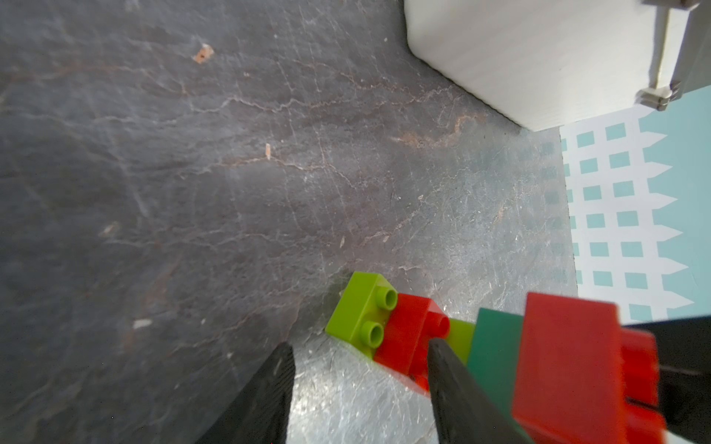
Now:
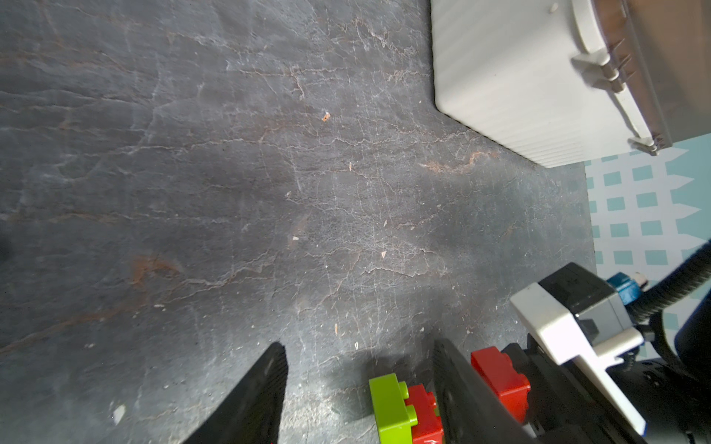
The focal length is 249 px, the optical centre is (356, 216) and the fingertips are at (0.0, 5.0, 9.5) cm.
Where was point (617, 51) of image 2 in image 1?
out of view
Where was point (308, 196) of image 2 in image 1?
[170, 225]
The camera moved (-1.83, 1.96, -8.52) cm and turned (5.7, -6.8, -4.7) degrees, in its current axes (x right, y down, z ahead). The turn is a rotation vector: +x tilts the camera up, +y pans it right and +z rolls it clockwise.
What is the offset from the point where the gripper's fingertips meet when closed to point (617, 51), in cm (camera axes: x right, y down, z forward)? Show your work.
In image 1: out of view, so can't triangulate
Depth by eye ≈ 17.2 cm
Right of the camera ≈ 18.1 cm
Down from the camera ≈ -10.8 cm
From the fingertips = (right, down, depth) - fingertips = (18.1, -10.8, 17.2) - (0.0, 5.0, 9.5) = (18.1, -15.8, 7.7) cm
If I closed now, would that point be between the fingertips? no
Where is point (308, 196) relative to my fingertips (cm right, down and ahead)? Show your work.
In image 1: (170, 225)
Lens distortion: small
Without the rotation = (170, 225) rotated by (-5.7, 6.8, 4.7) degrees = (211, 235)
Shift in x = 211 - 308 = -97 px
Pixels from centre = 211 - 356 = -145 px
Depth = (focal length * move right - pixels from centre * move ahead) / shift = (249 * (-1.83) - (-145) * (-8.52)) / (-97) = (-455.67 - 1235.4) / (-97) = -1691.07 / (-97) = 17.4 cm
Right of the camera = (x - centre x) * depth / focal length = (308 - 356) * 17.4 / 249 = -3.4 cm
Down from the camera = (y - centre y) * depth / focal length = (196 - 216) * 17.4 / 249 = -1.4 cm
From the fingertips = (right, down, depth) - fingertips = (-3.4, -1.4, 17.4) - (0.0, 5.0, 9.5) = (-3.4, -6.4, 7.9) cm
If I closed now, would that point be between the fingertips? no
